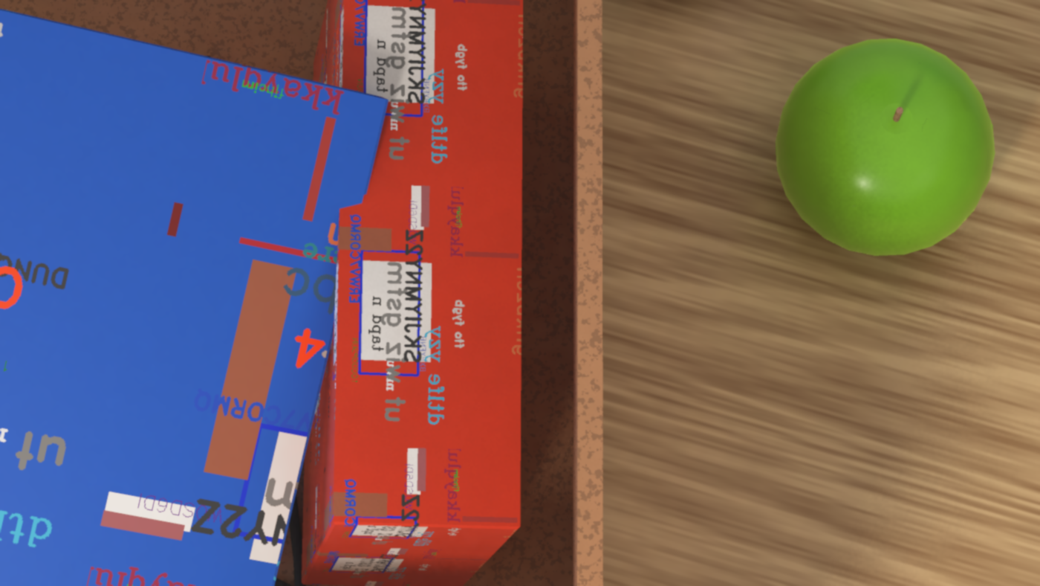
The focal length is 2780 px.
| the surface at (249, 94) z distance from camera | 35.4 inches |
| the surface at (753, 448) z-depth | 41.8 inches |
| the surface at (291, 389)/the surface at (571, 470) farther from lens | The surface at (571, 470) |
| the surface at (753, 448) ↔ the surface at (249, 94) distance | 10.6 inches |
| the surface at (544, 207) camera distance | 42.5 inches |
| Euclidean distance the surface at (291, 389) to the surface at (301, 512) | 5.7 inches |
